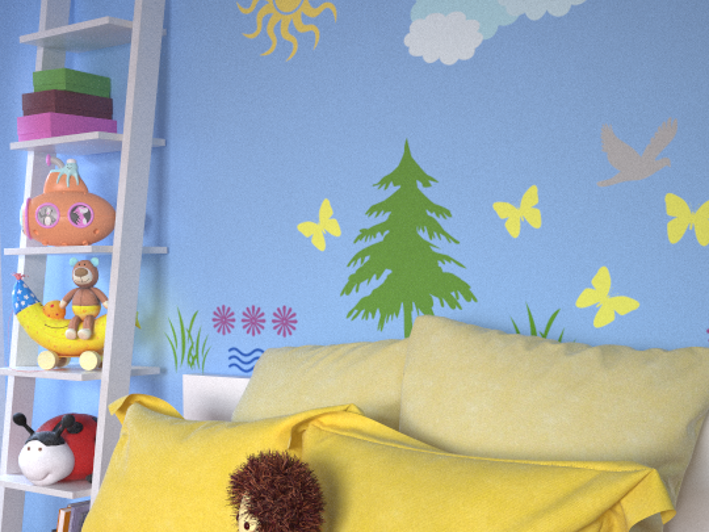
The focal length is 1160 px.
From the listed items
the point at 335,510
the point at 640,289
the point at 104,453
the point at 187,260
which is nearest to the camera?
the point at 335,510

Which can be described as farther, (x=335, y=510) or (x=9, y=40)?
(x=9, y=40)

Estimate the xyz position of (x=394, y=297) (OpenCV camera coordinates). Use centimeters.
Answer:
(9, 7, 258)

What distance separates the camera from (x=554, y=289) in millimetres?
2358

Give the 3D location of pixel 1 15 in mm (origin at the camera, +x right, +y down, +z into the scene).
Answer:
(-1010, -716, 3370)

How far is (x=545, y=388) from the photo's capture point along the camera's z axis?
2.02 meters

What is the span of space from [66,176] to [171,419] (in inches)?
37.0

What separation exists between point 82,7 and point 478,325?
146cm

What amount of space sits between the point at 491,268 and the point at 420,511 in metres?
0.83

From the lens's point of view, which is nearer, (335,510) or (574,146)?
(335,510)

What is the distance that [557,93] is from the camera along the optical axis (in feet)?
7.76

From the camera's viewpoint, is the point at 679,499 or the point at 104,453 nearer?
the point at 679,499

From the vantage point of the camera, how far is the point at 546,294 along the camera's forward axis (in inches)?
93.2

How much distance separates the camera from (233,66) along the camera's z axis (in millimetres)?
2854

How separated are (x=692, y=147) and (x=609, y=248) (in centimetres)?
23

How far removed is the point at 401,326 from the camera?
257 cm

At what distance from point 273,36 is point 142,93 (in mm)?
357

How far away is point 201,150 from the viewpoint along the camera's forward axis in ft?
9.56

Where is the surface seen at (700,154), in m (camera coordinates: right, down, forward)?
(0.61, -0.19, 2.20)

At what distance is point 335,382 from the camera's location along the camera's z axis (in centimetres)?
229

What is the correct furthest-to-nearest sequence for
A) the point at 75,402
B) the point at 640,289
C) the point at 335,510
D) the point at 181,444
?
the point at 75,402 > the point at 640,289 > the point at 181,444 > the point at 335,510

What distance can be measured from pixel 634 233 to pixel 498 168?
1.05ft

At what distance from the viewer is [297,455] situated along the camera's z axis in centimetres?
201
